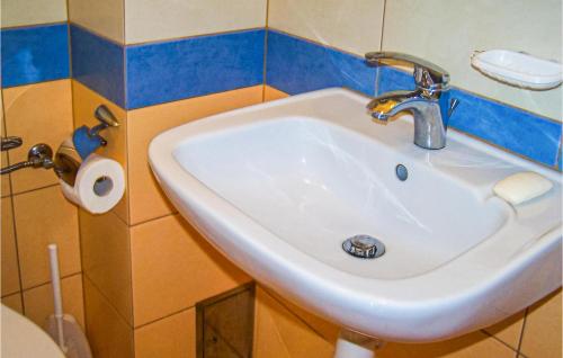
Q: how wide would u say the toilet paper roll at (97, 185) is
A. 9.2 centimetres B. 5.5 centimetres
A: A. 9.2 centimetres
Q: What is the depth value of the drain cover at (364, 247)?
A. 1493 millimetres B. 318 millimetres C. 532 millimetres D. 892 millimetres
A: A. 1493 millimetres
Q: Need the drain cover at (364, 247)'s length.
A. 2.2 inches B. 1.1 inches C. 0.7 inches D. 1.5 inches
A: A. 2.2 inches
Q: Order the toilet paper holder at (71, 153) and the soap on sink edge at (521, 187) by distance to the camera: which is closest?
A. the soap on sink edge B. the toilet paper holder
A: A. the soap on sink edge
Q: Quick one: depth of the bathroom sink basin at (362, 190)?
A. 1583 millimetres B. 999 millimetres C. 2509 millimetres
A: A. 1583 millimetres
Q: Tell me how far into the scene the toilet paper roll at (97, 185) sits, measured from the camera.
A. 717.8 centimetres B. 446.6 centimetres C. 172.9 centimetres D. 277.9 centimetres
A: C. 172.9 centimetres
